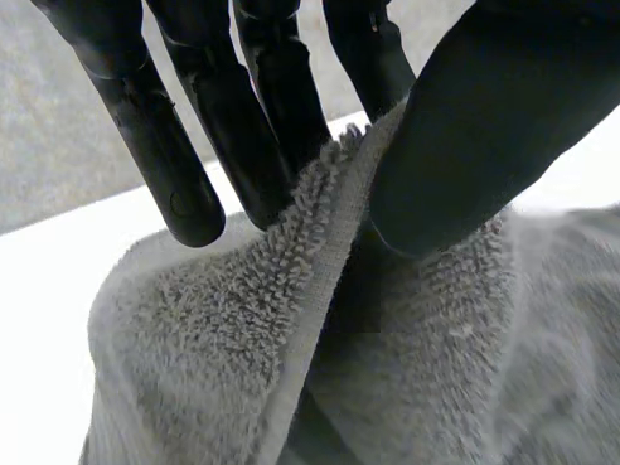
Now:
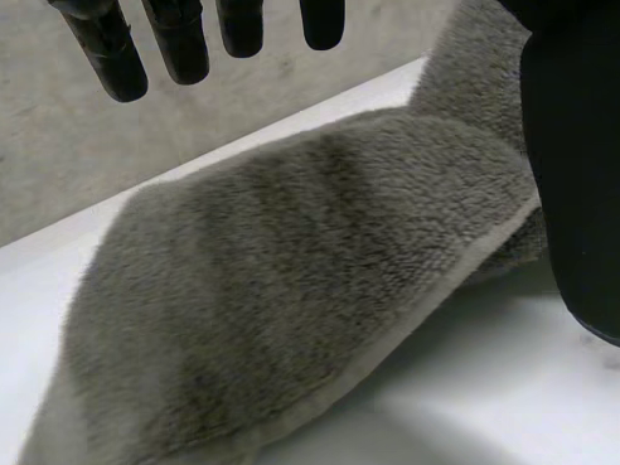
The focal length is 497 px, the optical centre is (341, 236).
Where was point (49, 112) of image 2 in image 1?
[17, 120]
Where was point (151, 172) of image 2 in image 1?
[119, 187]
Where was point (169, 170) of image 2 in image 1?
[138, 188]
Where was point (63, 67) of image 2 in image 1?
[37, 75]
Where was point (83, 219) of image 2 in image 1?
[42, 235]
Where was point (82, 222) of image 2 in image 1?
[40, 239]
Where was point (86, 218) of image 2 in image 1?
[45, 234]
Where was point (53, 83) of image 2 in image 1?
[24, 91]
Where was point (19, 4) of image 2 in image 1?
out of view
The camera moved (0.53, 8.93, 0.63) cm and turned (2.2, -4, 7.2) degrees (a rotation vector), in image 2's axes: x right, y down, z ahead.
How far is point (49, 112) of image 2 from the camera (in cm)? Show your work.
Same point in image 1: (17, 120)
Lens distortion: small
With the camera's turn undone = (17, 120) rotated by (-2.2, 4, -7.2) degrees = (56, 182)
Parallax in y = 182 - 112 = 70 px
Pixels from centre = 182 - 236 = -54 px
Depth = (focal length · move down - pixels from centre · move ahead) / parallax = (497 · 8.93 - (-54) · 0.63) / 70 = (4438.21 - (-34.02)) / 70 = 4472.23 / 70 = 63.9 cm
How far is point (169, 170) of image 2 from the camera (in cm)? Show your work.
Same point in image 1: (138, 188)
Lens distortion: small
With the camera's turn undone = (138, 188) rotated by (-2.2, 4, -7.2) degrees = (175, 231)
Parallax in y = 231 - 170 = 61 px
Pixels from centre = 231 - 236 = -5 px
Depth = (focal length · move down - pixels from centre · move ahead) / parallax = (497 · 8.93 - (-5) · 0.63) / 61 = (4438.21 - (-3.15)) / 61 = 4441.36 / 61 = 72.8 cm
